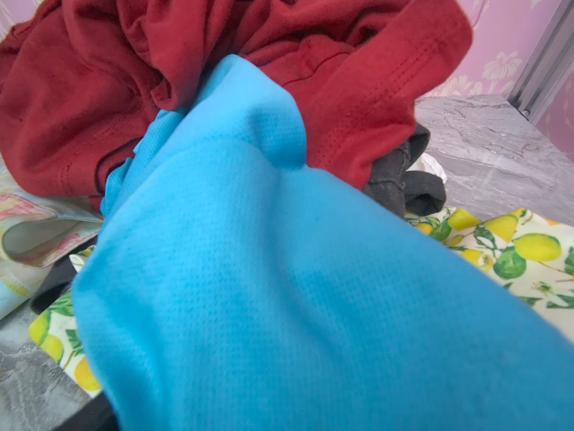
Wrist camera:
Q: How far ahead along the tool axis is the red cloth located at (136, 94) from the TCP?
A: About 13.7 cm.
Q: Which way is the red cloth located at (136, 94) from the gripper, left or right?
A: Left.
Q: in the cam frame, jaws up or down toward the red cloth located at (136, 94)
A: Up.
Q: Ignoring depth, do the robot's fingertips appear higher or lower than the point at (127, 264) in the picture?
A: Lower.
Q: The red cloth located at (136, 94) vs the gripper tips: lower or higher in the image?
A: Higher.
